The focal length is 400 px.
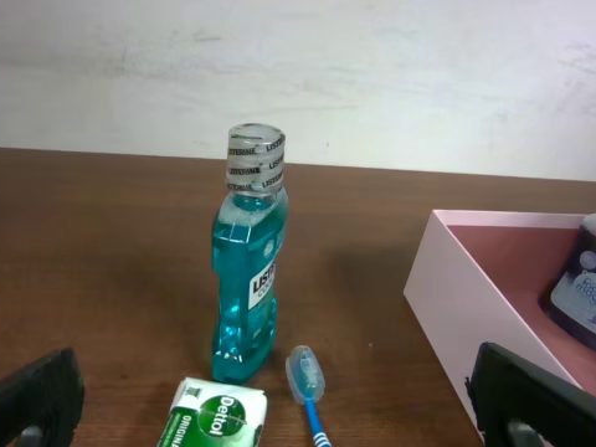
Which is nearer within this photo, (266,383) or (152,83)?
(266,383)

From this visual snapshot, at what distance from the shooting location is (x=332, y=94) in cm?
58.5

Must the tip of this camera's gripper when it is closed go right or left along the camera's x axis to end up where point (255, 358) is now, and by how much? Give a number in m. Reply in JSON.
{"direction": "left", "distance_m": 0.025}

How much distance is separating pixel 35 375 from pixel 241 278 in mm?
156

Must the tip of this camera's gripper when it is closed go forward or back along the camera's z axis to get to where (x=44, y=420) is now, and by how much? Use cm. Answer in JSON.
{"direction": "back", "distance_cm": 1.7}

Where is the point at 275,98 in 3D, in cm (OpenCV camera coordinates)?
(-3.4, -17.9, 57.9)

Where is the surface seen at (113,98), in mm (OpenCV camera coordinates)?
(-260, -175, 554)

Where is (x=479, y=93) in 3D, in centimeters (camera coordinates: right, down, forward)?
(27.0, -19.3, 60.9)

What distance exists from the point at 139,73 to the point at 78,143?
0.143m

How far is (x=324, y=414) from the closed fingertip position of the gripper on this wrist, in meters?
0.201

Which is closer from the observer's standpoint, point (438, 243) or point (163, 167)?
point (438, 243)

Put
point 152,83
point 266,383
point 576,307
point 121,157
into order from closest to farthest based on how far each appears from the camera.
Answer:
point 266,383 → point 576,307 → point 152,83 → point 121,157

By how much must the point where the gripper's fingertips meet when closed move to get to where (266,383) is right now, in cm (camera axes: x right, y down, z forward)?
(-1.8, 8.0, 19.1)

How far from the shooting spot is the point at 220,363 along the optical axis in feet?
0.869

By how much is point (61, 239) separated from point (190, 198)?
6.15 inches

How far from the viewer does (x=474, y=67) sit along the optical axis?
1.931 feet

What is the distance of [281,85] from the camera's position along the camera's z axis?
0.570 meters

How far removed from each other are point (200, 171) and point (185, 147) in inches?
2.37

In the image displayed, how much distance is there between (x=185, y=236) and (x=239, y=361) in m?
0.201

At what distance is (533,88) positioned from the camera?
0.614 m

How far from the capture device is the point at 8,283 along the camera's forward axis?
33.6 centimetres

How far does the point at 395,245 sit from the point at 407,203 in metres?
0.119

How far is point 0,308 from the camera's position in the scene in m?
0.312

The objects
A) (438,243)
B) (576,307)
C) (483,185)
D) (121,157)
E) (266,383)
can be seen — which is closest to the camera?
(266,383)

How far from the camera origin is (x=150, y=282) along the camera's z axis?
36.1 cm

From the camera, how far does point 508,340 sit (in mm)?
249
